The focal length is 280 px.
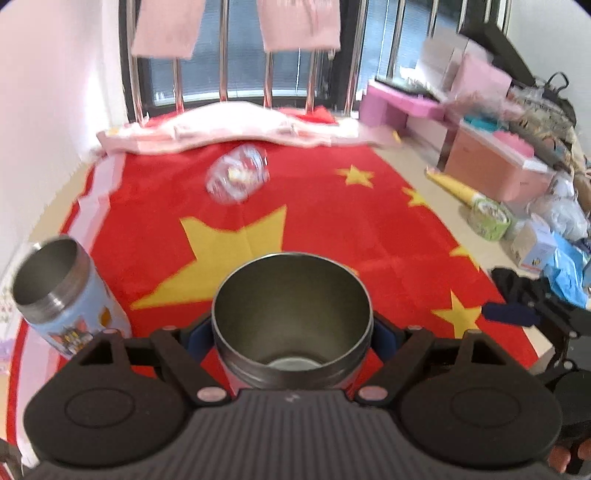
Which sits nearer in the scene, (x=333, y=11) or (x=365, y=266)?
(x=365, y=266)

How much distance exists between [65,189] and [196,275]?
0.442 m

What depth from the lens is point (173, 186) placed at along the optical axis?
42.9cm

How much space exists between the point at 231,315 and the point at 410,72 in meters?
0.914

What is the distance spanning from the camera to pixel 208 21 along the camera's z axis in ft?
1.759

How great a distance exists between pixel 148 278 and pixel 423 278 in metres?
0.337

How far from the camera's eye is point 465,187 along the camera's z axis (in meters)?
0.478

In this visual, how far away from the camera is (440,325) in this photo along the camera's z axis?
27.1cm

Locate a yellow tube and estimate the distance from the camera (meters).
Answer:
(454, 188), 0.495 meters

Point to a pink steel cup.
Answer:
(291, 314)

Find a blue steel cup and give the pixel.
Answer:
[59, 295]

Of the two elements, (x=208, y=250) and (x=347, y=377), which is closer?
(x=347, y=377)

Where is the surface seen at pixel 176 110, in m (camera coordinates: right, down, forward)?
(-0.351, -0.401, 0.690)

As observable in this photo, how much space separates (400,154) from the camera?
620 millimetres

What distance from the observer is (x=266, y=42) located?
55.0 centimetres

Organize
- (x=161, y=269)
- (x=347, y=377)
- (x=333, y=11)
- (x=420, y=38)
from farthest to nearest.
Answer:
(x=420, y=38), (x=333, y=11), (x=161, y=269), (x=347, y=377)

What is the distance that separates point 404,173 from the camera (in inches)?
21.49

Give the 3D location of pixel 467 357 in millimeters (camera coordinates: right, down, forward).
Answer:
(56, 36, 72)

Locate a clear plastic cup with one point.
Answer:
(238, 177)

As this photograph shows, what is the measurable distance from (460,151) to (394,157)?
0.535 feet

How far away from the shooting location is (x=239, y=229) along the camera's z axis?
0.364 m
